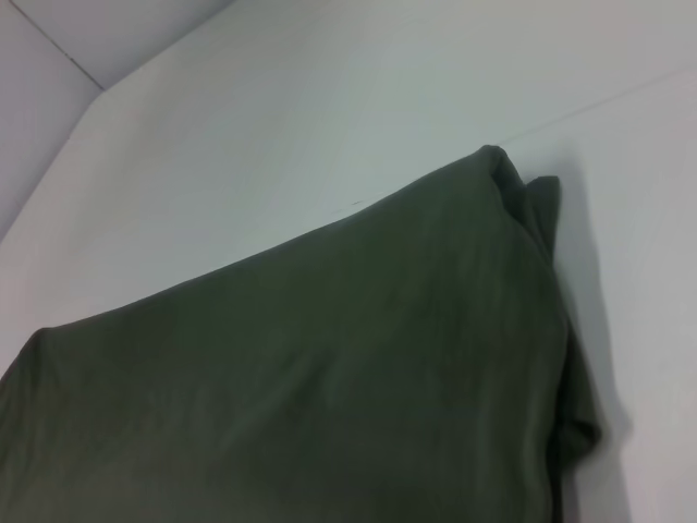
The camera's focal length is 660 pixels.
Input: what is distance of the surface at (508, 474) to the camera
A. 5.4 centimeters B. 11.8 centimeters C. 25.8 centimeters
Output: C.
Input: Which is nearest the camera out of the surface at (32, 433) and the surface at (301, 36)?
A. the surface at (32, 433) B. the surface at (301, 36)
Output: A.
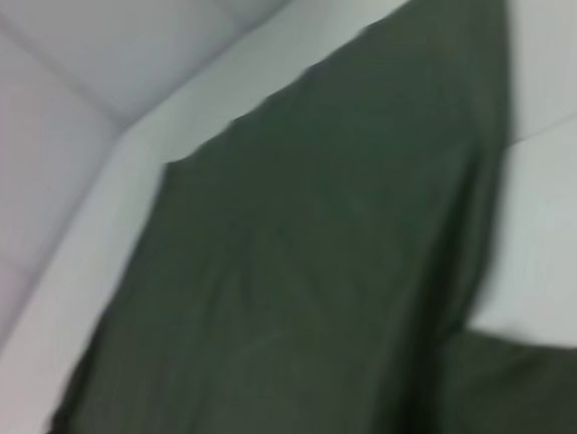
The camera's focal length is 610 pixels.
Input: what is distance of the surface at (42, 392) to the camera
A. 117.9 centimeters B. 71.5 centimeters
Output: B.
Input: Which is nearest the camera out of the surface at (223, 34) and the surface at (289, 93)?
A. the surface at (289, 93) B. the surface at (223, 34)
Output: A.
